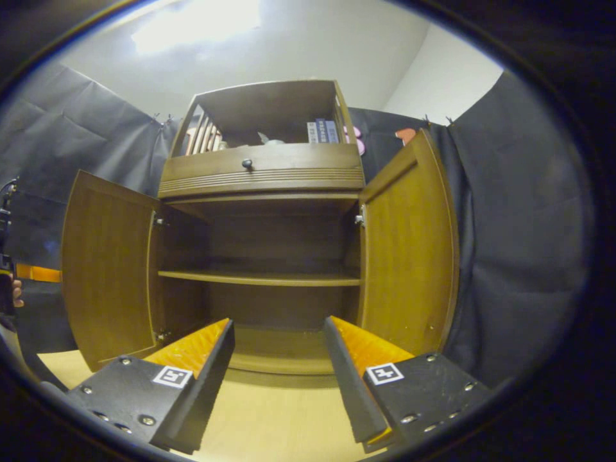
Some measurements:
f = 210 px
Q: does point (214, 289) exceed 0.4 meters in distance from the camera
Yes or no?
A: yes
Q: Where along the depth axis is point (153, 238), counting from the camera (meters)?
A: Depth: 0.405 meters.
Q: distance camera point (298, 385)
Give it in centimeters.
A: 41.9 centimeters from the camera.
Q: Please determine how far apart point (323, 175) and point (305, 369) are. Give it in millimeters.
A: Roughly 563 millimeters.
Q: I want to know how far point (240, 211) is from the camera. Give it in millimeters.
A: It's roughly 621 millimeters from the lens.
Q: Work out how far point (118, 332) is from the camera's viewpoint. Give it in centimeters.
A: Roughly 25.9 centimeters from the viewpoint.
